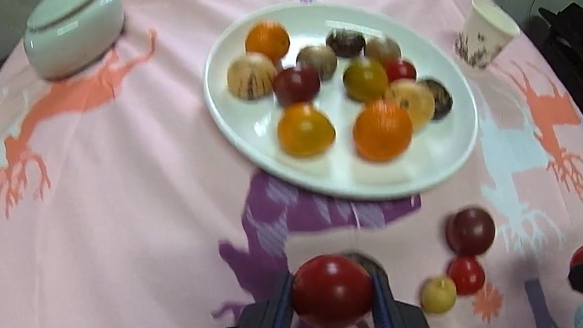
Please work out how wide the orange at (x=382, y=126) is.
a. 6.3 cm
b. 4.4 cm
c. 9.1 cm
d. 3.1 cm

b

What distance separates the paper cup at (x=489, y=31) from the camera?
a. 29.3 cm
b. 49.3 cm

a

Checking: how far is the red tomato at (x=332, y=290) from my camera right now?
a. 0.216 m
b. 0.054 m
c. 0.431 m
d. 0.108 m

d

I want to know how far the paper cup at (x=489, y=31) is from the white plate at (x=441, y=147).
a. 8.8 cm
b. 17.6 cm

b

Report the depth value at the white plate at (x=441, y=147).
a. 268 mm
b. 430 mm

a

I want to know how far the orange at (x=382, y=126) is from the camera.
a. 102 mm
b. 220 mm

b

